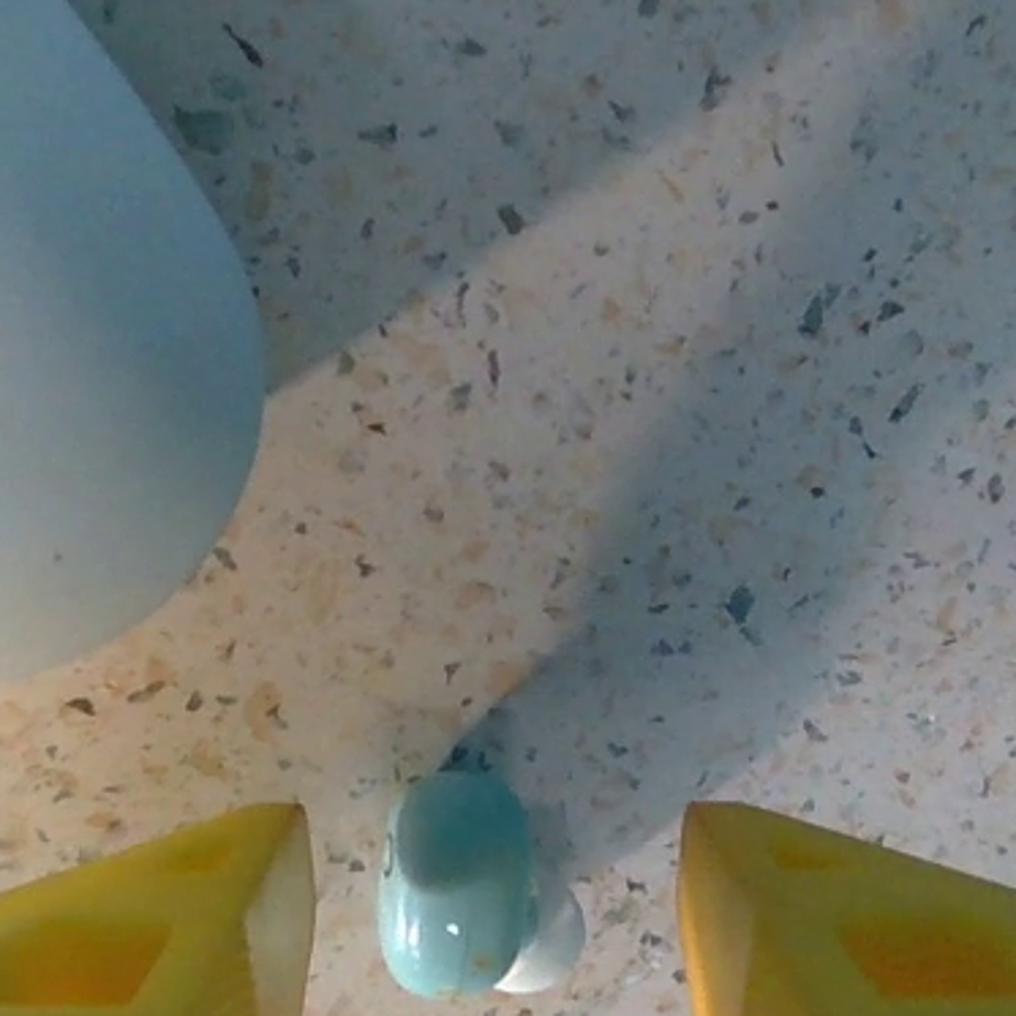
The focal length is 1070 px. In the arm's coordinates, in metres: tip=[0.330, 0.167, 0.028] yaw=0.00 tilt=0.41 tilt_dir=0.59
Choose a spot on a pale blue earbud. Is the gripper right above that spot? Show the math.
Pale blue earbud: pixel (456, 886)
Going straight down, the gripper lands at: (474, 824)
Error right in the image ≈ -0.002 m
Error up in the image ≈ -0.004 m
Image right, in the arm's axes = (cos(yaw), sin(yaw)) = (cos(0.00), sin(0.00)) = (1.000, 0.000)
Image up, in the arm's axes = (-sin(yaw), cos(yaw)) = (0.000, 1.000)
Move = error right × image right + error up × image up = -0.002 × (1.000, 0.000) + (-0.004) × (0.000, 1.000) = (-0.002, -0.004) m
Goal = tip + move = (0.330, 0.167) + (-0.002, -0.004) = (0.328, 0.163) m
Distance to move = √((-0.002)² + (-0.004)²) = 0.004 m
Lined up (within 0.02 m)? 0.004 < 0.02, so yes
